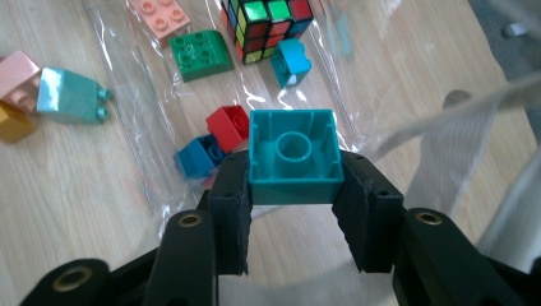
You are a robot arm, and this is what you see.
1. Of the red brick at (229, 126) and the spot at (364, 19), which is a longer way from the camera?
spot at (364, 19)
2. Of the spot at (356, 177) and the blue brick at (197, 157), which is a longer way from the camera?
blue brick at (197, 157)
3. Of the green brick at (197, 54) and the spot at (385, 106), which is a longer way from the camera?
spot at (385, 106)
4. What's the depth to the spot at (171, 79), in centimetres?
23.9
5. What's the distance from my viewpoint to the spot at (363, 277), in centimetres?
25.0
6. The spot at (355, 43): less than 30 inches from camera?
yes
